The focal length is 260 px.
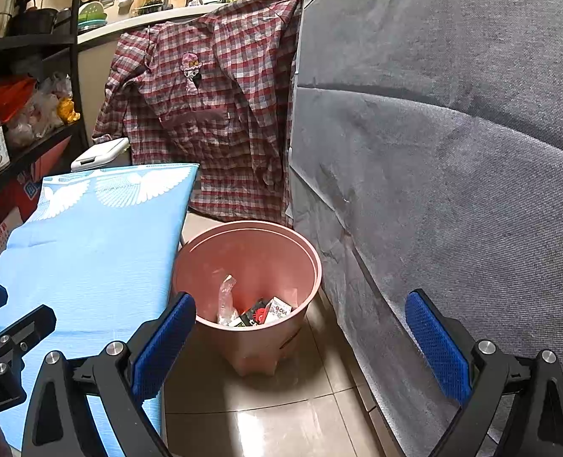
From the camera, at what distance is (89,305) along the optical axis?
0.264 metres

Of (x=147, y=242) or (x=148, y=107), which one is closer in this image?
(x=147, y=242)

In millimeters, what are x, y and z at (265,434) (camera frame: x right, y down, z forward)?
(-40, 411, 396)

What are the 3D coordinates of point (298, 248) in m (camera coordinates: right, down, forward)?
(0.030, 0.037, 0.475)

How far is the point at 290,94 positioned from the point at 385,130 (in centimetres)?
44.4

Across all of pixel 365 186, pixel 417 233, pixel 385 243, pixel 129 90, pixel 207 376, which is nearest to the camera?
pixel 417 233

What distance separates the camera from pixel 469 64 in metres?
0.104

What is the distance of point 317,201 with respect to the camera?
473 millimetres

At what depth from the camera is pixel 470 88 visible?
111 millimetres

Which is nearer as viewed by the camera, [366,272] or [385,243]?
[385,243]

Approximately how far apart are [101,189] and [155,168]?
0.518ft

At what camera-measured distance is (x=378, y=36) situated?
0.196 metres

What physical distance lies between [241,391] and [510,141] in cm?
58.8

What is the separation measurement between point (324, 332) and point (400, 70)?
57.5cm

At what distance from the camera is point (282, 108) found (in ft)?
2.006

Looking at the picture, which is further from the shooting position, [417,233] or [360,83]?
[360,83]

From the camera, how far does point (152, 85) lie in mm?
738

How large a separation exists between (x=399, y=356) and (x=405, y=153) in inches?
7.70

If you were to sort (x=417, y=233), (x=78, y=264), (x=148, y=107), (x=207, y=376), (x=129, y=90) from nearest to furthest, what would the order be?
(x=417, y=233)
(x=78, y=264)
(x=207, y=376)
(x=129, y=90)
(x=148, y=107)

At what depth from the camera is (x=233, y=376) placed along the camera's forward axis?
498mm

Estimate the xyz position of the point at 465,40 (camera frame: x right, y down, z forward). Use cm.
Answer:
(11.4, -12.0, 9.9)

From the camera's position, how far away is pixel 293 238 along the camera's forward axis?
48.0 cm

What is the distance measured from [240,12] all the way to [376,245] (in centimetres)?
70.2
